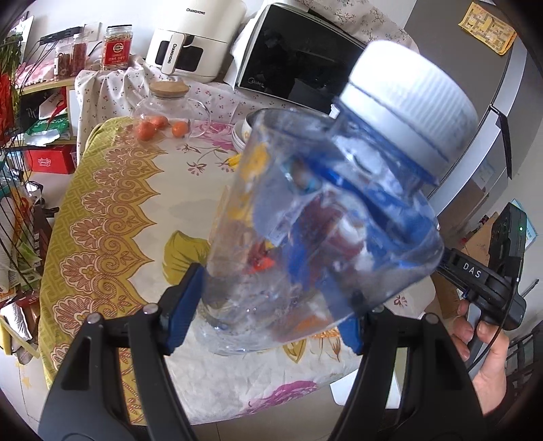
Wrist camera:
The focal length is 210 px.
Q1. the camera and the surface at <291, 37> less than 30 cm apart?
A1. no

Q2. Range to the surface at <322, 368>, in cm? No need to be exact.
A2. 20

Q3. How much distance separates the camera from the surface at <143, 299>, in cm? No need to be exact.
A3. 19

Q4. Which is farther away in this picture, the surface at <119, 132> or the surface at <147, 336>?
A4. surface at <119, 132>

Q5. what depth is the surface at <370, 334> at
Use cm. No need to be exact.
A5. 6

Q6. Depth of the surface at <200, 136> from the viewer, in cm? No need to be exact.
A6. 46

